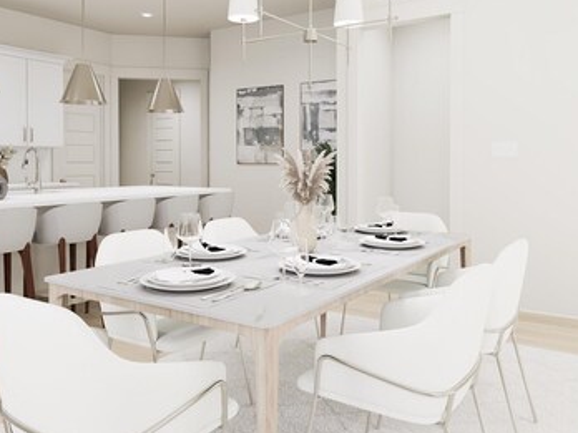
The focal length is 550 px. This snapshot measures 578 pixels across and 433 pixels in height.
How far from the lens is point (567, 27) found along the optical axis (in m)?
3.74

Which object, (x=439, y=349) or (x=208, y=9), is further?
(x=208, y=9)

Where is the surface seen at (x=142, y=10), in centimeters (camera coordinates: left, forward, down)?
(169, 606, -237)

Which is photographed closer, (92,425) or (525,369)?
(92,425)

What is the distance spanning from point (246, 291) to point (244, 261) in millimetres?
457

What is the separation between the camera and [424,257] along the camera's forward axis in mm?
2326

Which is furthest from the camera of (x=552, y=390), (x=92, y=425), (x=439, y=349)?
(x=552, y=390)

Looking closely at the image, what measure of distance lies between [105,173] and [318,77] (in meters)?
3.09

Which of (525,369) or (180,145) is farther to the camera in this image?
(180,145)

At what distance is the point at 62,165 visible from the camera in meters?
6.67

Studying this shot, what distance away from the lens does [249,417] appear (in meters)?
2.43

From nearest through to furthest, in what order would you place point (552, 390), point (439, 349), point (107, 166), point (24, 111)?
1. point (439, 349)
2. point (552, 390)
3. point (24, 111)
4. point (107, 166)

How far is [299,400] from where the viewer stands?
2.58 m

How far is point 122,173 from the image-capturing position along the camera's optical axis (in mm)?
8517

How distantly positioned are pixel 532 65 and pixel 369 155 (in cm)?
150

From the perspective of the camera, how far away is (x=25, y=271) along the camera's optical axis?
330 cm

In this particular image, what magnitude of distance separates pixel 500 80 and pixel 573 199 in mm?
999

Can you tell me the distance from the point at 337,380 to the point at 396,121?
3782mm

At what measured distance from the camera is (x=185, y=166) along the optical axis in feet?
26.6

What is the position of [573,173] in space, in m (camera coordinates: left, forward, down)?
(-1.99, 3.85, -0.31)

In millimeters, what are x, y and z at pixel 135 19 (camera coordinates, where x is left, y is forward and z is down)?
(1871, 6414, -2407)

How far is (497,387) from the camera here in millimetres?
2748

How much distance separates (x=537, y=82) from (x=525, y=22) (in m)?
0.45
